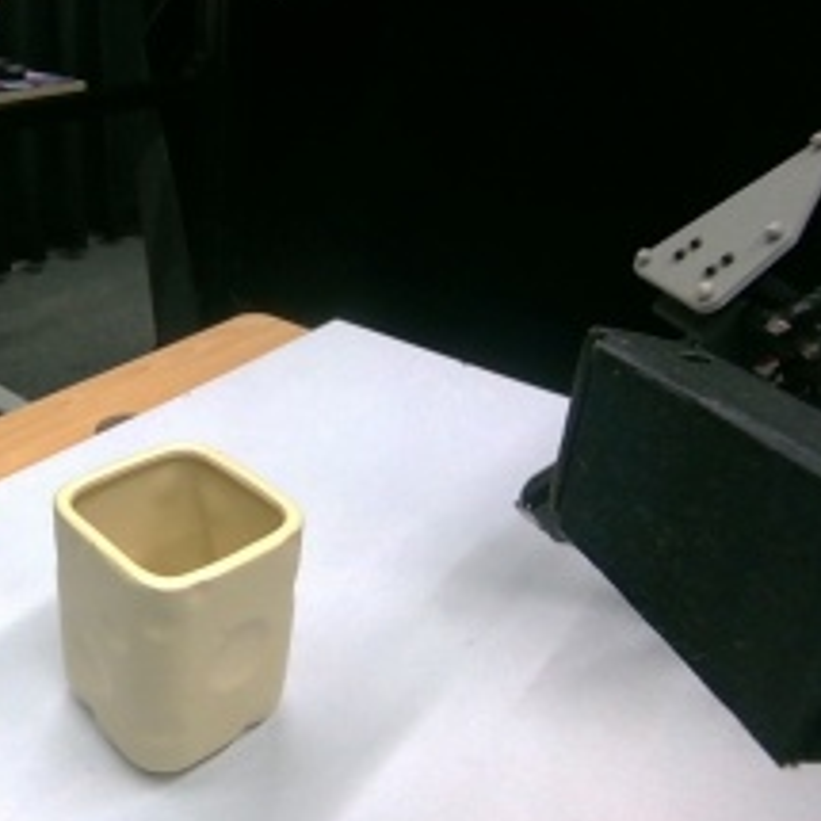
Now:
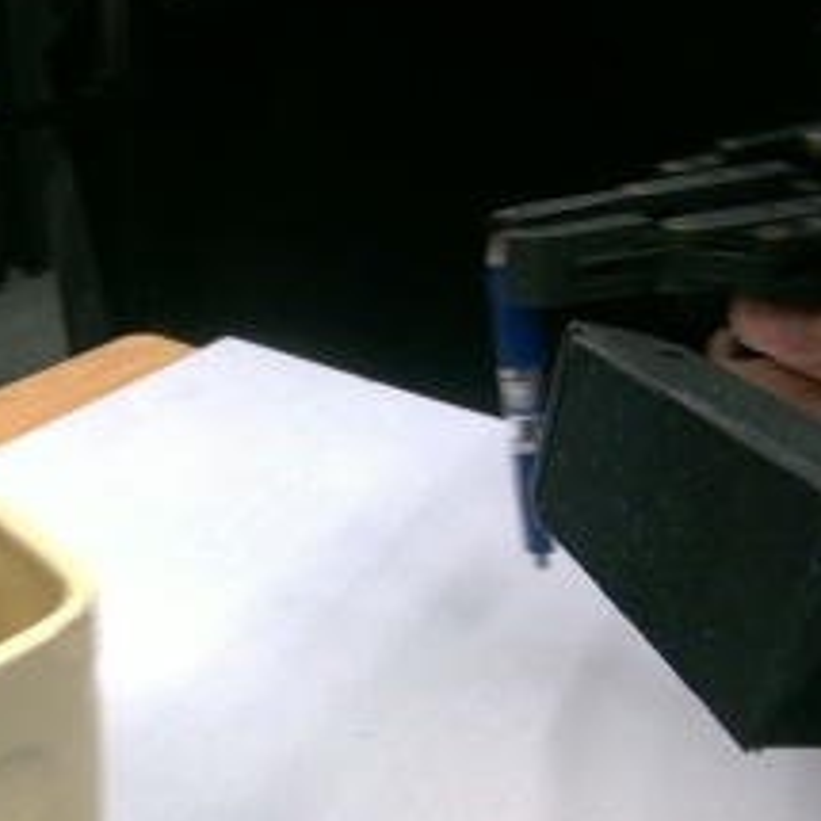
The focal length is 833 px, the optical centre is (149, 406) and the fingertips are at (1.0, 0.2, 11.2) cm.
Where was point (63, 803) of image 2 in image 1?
[269, 664]
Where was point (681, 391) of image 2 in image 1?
[711, 398]
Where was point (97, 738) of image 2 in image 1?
[291, 623]
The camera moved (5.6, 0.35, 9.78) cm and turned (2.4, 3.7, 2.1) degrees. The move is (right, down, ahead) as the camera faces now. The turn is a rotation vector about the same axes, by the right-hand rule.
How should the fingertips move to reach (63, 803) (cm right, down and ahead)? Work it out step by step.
Match in image 1: (269, 664)
Lens distortion: small
Corrected for the turn = (269, 664) rotated by (-2.4, -3.7, -2.1) degrees = (226, 697)
Parallax in x = 226 − 63 = 163 px
Pixels from centre = 226 − 149 = 77 px
Depth = (focal length × move right − pixels from centre × move ahead) ÷ parallax = (833 × 5.6 − 77 × 9.78) ÷ 163 = (4664.8 − 753.06) ÷ 163 = 3911.74 ÷ 163 = 24.0 cm
Right of the camera = (x − centre x) × depth ÷ focal length = (63 − 149) × 24.0 ÷ 833 = -2.5 cm
Down from the camera = (y − centre y) × depth ÷ focal length = (803 − 406) × 24.0 ÷ 833 = 11.4 cm
Offset = (right, down, depth) − fingertips = (-2.5, 11.4, 24.0) − (1.0, 0.2, 11.2) = (-3.5, 11.2, 12.8) cm
Between the fingers? no
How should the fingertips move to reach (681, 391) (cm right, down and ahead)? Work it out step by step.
Match in image 1: (711, 398)
Lens distortion: too large to triangulate
Depth by eye ≈ 8.3 cm
Right of the camera = (x − centre x) × depth ÷ focal length = (681 − 149) × 8.3 ÷ 833 = 5.3 cm
Down from the camera = (y − centre y) × depth ÷ focal length = (391 − 406) × 8.3 ÷ 833 = -0.1 cm
Offset = (right, down, depth) − fingertips = (5.3, -0.1, 8.3) − (1.0, 0.2, 11.2) = (4.3, -0.3, -2.9) cm
Between the fingers? maybe
